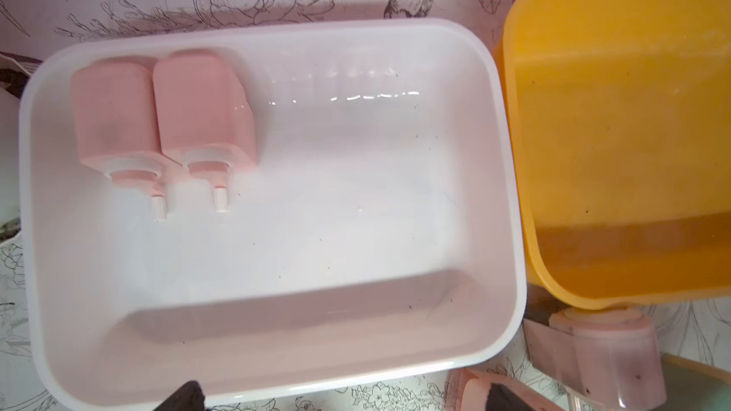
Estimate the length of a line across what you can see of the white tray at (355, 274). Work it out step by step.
True size ~ 34.6 cm
Edge pixels: (24, 238), (515, 184)
Size in pixels = sqrt((515 - 24)**2 + (238 - 184)**2) = 494 px
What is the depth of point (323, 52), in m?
0.221
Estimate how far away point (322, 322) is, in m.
0.269
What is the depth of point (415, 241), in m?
0.275
